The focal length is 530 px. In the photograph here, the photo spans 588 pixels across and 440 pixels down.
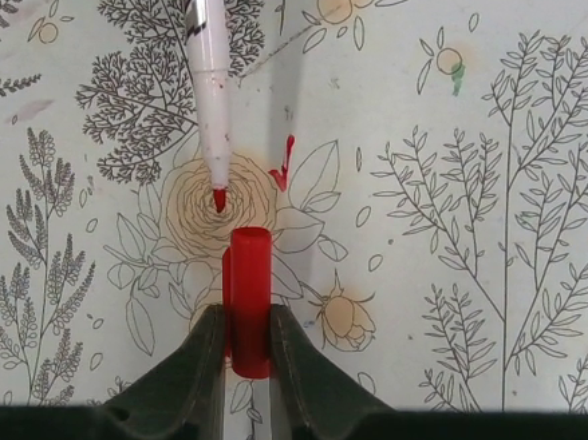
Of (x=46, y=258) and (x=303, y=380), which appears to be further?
(x=46, y=258)

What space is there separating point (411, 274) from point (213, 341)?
8.2 cm

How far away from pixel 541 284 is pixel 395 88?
3.05 inches

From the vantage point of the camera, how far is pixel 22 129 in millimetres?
184

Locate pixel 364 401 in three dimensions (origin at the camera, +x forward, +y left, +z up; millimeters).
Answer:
(82, -11, -29)

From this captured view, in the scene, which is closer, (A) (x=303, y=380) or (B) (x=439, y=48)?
(A) (x=303, y=380)

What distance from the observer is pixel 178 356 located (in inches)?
3.97

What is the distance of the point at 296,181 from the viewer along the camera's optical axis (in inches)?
6.95

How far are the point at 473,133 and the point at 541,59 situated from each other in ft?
0.10

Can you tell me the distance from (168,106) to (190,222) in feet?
0.14

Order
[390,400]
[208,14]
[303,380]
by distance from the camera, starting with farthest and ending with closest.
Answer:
[390,400] → [208,14] → [303,380]

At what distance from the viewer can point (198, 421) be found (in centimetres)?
7.0

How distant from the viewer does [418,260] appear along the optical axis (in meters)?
0.17

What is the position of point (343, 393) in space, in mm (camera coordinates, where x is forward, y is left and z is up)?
(85, -8, -28)

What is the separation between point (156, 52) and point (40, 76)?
0.04m

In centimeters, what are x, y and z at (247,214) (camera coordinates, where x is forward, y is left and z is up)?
(17.7, 1.6, 0.2)

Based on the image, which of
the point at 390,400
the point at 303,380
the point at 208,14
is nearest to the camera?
the point at 303,380

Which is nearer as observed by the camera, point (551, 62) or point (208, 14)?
point (208, 14)

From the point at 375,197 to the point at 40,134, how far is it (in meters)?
0.12

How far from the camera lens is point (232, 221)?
177 mm

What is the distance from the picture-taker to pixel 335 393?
0.279 feet

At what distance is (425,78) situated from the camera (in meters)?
0.18

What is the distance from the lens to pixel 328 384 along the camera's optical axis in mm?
89
